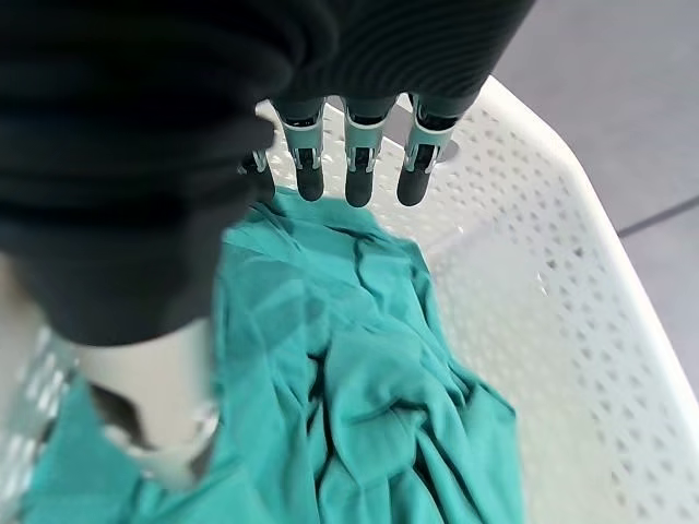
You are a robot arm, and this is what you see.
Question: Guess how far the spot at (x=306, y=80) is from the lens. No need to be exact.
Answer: approx. 81 millimeters

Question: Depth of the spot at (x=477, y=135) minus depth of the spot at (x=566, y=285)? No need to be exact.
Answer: approx. -44 millimeters

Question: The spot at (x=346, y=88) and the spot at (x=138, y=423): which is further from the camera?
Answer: the spot at (x=346, y=88)

